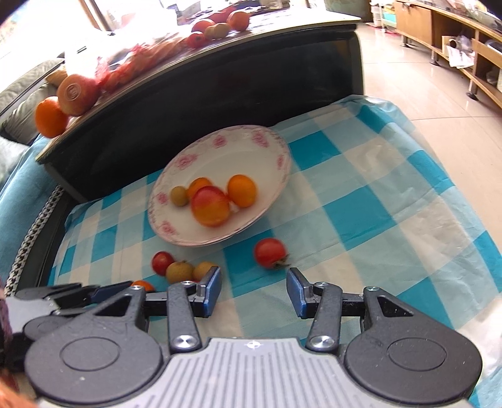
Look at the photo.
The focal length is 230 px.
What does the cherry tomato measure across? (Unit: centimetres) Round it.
3
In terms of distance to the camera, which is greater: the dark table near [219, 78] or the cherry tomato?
dark table
